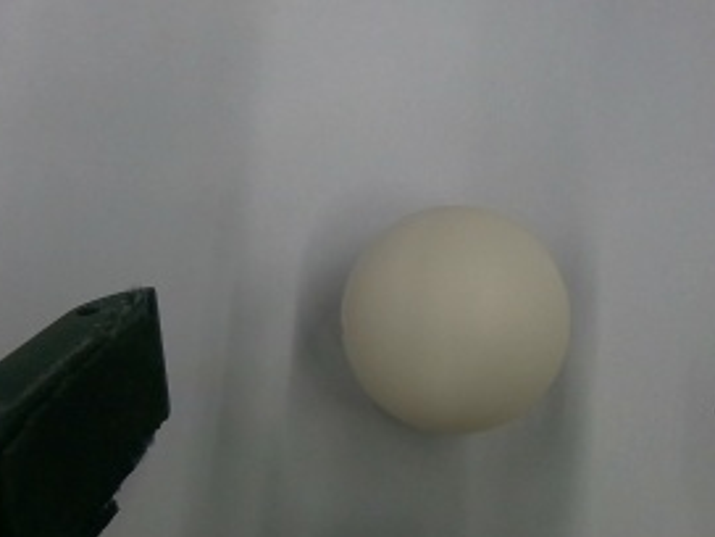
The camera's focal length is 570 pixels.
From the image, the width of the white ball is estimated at 0.04 m.
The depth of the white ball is 0.09 m.
